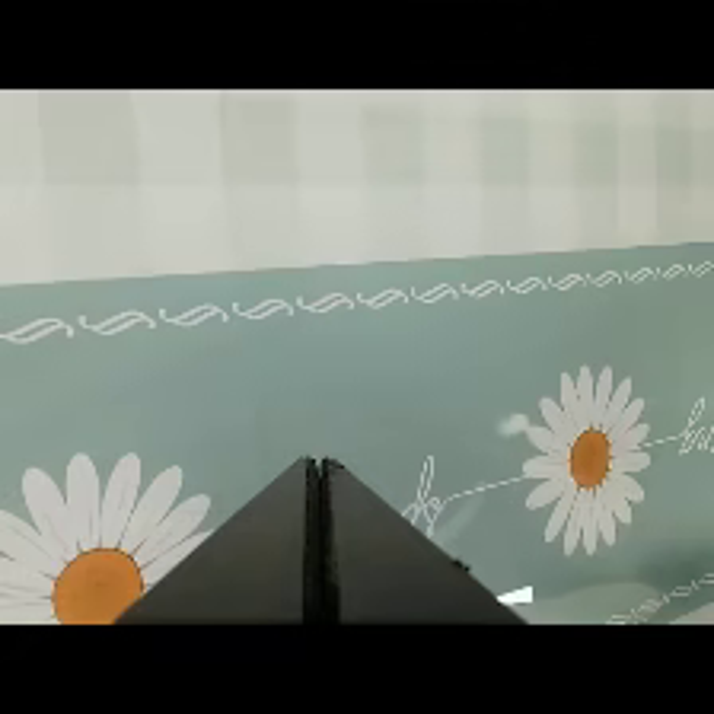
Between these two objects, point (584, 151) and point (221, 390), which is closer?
point (221, 390)

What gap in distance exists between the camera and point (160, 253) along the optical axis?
1.091 ft

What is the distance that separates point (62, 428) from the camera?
313 millimetres

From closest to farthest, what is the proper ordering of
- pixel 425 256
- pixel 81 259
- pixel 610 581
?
pixel 81 259
pixel 425 256
pixel 610 581

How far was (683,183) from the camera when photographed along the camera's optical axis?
0.52 metres

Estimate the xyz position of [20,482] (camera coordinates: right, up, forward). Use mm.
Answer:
(-124, -45, 305)

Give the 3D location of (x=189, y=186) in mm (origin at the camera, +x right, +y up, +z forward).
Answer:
(-63, 81, 338)

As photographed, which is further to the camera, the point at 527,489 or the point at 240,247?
the point at 527,489

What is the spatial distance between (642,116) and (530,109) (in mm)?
101

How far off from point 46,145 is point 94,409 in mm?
109

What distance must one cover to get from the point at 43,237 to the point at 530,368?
27.9 cm

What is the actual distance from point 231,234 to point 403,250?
9.8 centimetres

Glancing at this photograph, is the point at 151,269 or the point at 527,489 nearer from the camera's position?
the point at 151,269

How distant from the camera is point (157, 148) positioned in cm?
33.0

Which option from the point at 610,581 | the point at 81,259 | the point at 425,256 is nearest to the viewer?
the point at 81,259

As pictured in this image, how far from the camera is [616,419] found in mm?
492

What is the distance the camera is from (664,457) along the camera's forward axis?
0.52 meters

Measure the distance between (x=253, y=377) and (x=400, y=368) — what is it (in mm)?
85

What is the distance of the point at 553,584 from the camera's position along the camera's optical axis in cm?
46.6

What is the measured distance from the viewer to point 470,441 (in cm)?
42.8

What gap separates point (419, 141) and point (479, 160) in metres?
0.04

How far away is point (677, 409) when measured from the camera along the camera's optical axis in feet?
1.73

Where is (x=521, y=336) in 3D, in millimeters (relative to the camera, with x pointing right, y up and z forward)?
(110, 19, 447)
